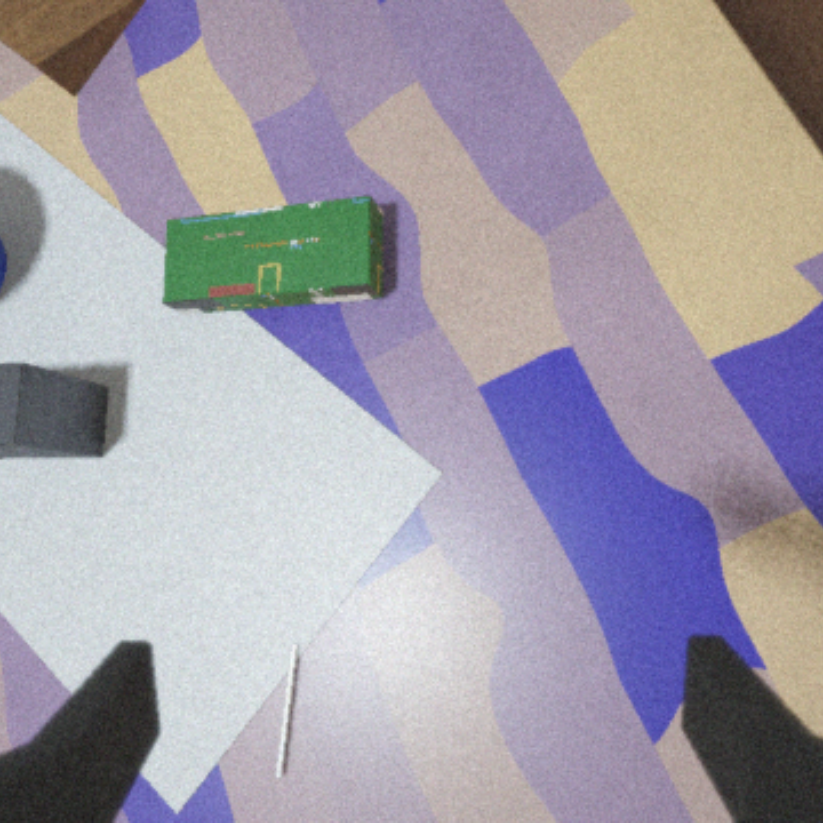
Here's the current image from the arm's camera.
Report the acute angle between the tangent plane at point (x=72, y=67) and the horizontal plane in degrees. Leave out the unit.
90
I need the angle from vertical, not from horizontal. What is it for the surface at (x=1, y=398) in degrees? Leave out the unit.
90
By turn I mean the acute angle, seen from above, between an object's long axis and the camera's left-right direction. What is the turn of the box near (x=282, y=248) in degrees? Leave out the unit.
0
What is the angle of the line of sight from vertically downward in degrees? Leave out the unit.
17
